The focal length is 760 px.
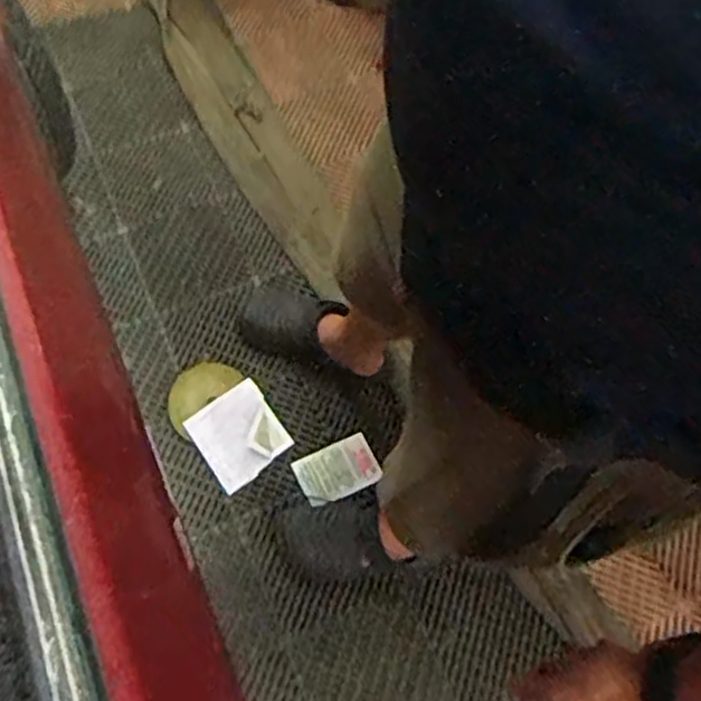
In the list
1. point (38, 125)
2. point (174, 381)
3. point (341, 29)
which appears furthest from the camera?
point (341, 29)

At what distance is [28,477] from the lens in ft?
1.02

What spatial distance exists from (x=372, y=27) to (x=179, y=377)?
1.01 meters

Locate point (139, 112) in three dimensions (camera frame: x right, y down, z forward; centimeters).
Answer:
(-47.9, -54.0, 164.9)

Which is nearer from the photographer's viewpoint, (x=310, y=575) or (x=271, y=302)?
(x=310, y=575)

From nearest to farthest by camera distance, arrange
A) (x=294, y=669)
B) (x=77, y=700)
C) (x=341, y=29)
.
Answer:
(x=77, y=700)
(x=294, y=669)
(x=341, y=29)

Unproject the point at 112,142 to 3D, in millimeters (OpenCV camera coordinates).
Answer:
(-528, -460, 1613)

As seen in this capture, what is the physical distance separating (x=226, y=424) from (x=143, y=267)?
1.256 ft

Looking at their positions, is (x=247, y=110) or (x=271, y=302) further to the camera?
(x=247, y=110)

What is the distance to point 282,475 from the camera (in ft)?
4.43

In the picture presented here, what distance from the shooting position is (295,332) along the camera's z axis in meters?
1.45

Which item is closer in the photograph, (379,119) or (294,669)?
(294,669)

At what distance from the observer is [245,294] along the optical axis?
4.896 feet

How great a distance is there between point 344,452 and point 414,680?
0.37 metres

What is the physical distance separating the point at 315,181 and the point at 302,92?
257mm

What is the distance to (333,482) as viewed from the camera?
135.7 centimetres

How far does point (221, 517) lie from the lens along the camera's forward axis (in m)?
1.31

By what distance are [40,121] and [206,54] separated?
0.42m

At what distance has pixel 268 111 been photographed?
1693 mm

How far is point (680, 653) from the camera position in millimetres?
511

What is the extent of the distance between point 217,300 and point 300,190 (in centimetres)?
31.6

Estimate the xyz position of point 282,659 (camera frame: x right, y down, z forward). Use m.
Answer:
(-0.112, 0.487, 1.264)

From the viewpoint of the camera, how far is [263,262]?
1.53 m
